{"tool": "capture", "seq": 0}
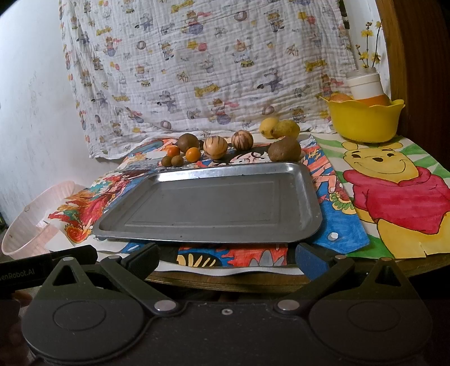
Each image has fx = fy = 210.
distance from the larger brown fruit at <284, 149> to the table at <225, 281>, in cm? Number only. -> 25.8
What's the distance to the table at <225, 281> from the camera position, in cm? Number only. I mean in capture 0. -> 18.2
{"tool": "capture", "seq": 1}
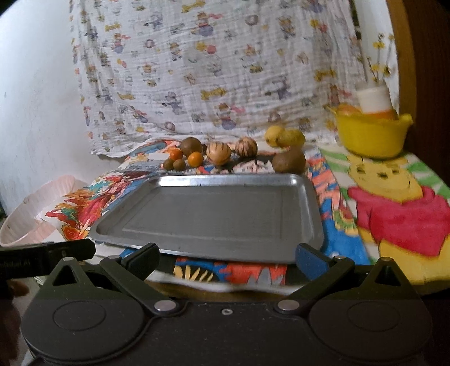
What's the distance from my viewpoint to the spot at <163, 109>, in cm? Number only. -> 59.4
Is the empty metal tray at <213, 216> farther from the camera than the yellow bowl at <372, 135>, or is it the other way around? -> yellow bowl
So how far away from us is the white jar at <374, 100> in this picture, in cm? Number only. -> 32.1
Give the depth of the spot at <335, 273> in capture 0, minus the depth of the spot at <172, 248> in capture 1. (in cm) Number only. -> -14.1
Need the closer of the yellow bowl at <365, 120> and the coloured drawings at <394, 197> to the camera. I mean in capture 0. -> coloured drawings
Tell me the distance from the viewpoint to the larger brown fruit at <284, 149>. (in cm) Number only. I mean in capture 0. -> 35.7
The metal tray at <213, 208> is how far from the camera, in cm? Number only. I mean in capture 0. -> 28.8
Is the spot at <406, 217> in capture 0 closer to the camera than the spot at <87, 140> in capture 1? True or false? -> True
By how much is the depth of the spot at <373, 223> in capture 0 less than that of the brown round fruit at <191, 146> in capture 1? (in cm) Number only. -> 33.3
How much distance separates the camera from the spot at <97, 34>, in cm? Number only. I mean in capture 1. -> 49.8
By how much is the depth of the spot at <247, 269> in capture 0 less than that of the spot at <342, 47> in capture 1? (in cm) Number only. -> 21.5
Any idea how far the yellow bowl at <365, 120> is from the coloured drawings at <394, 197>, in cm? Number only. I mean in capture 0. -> 22.1
